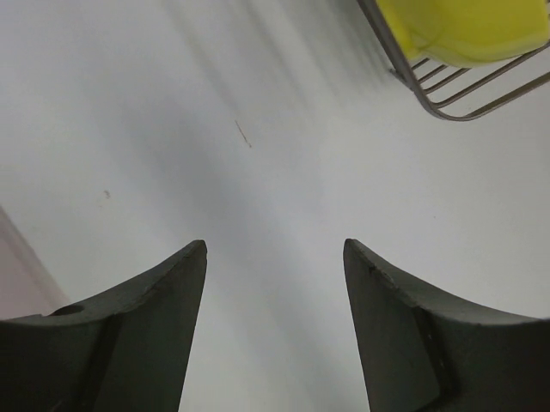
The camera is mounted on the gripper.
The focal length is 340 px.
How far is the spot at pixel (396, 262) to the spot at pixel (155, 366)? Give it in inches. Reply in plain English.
From the spot at pixel (396, 262) to the spot at pixel (155, 366) it is 10.0in.

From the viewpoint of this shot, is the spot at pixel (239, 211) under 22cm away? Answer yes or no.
no

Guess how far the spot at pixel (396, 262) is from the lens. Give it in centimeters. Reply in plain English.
The spot at pixel (396, 262) lies at roughly 30.1cm from the camera.

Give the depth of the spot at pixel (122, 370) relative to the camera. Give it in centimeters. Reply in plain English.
The distance between the lens and the spot at pixel (122, 370) is 7.2cm.

